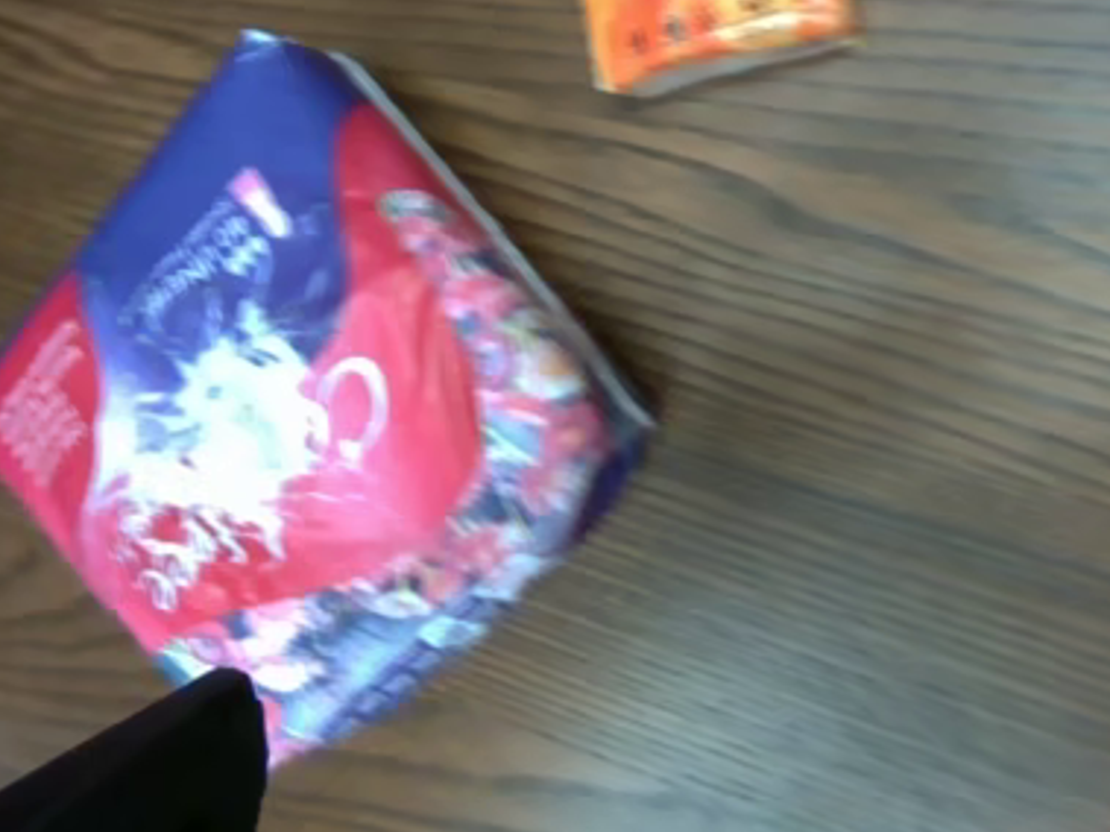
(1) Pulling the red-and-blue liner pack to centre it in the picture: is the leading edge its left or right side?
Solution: right
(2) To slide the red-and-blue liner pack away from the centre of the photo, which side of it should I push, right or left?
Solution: right
